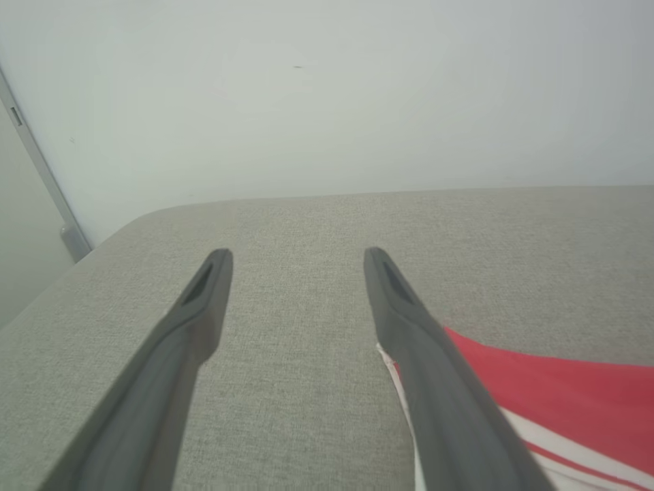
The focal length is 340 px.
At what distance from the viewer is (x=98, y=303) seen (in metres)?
0.327

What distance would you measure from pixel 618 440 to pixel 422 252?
0.624 feet

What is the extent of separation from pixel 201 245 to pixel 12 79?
0.654m

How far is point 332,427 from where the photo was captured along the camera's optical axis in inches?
7.98

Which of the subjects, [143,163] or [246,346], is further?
[143,163]

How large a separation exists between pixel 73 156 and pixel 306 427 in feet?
2.705

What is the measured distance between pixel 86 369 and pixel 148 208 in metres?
0.596

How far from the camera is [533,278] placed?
0.936 ft

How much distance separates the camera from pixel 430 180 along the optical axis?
2.170 ft

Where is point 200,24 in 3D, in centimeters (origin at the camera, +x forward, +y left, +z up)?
(54.8, 21.8, 38.3)

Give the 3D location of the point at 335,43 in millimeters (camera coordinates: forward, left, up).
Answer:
(547, -16, 340)

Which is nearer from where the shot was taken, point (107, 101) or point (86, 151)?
point (107, 101)

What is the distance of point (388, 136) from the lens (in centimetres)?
62.1

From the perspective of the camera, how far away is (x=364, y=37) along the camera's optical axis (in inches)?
21.17

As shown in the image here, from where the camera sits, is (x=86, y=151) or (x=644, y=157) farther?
(x=86, y=151)

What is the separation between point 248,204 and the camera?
48.9 centimetres

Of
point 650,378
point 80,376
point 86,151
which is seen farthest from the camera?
point 86,151

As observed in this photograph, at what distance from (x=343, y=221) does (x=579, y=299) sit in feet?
0.785

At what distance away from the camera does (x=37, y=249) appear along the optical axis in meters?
0.726

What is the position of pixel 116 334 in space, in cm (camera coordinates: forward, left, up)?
(28.3, 18.3, -7.8)

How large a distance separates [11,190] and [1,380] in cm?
61.3

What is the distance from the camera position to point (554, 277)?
28.5 cm

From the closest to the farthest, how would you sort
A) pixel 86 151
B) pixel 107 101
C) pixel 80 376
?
pixel 80 376
pixel 107 101
pixel 86 151
